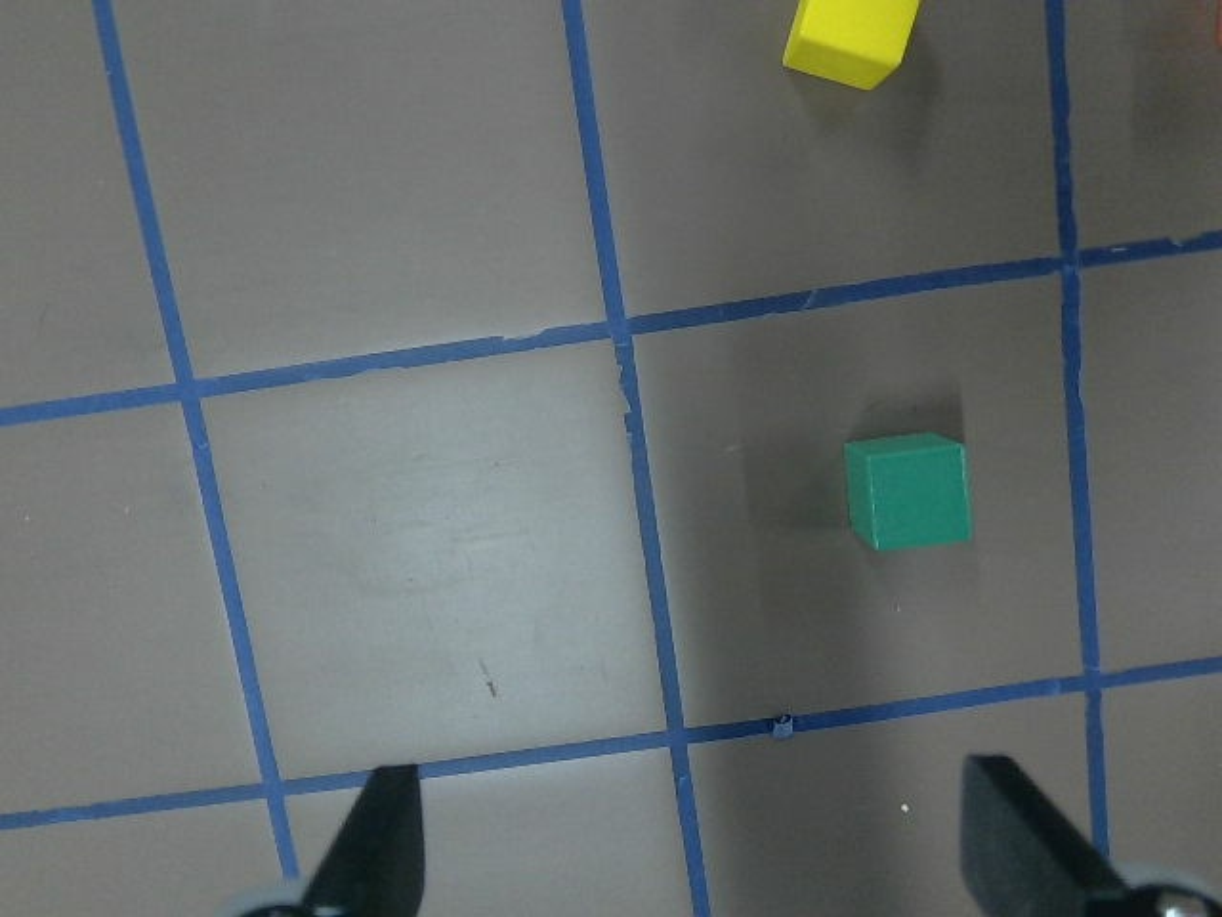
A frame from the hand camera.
Q1. I need the width of the green cube at pixel (909, 501). (Unit: m)
A1. 0.06 m

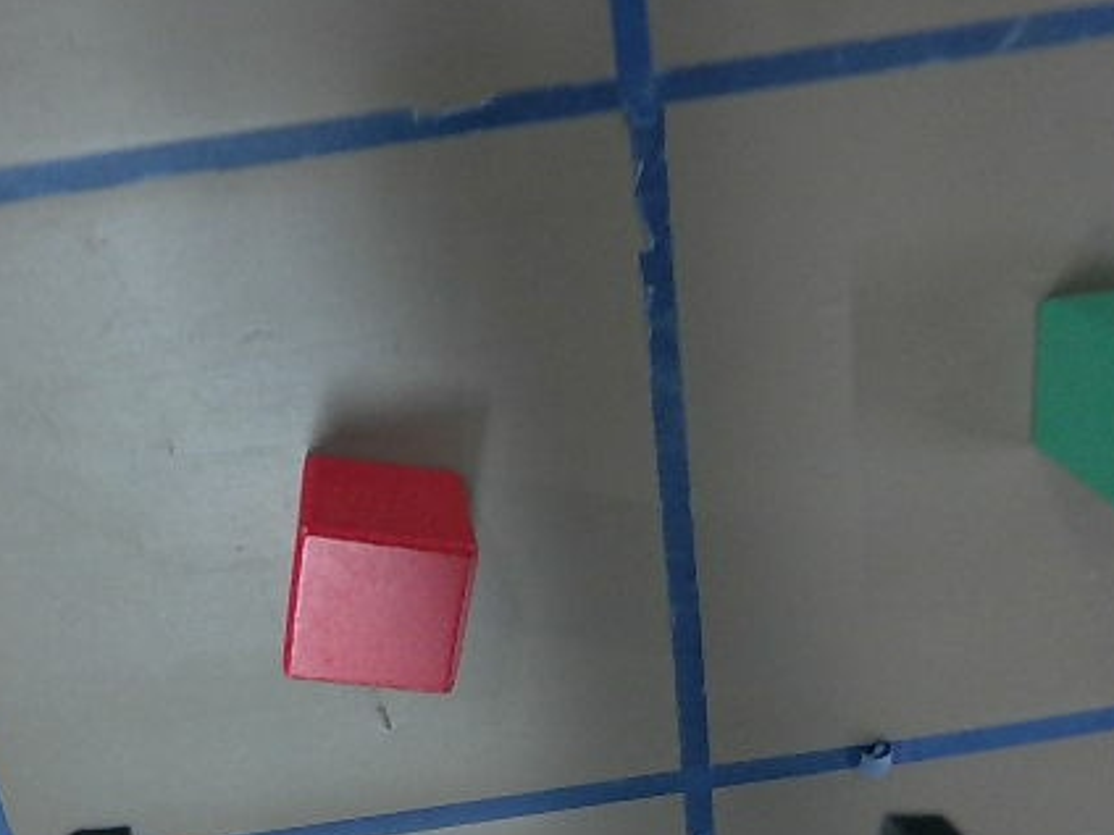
Q2. I need the width of the red block at pixel (387, 550). (Unit: m)
A2. 0.05 m

